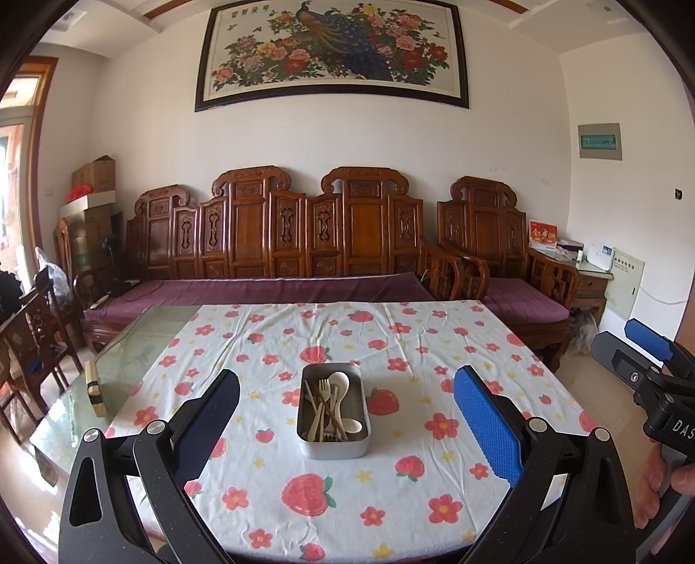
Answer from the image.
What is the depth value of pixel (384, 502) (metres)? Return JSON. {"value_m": 0.310}
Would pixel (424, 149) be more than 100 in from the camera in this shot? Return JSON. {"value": false}
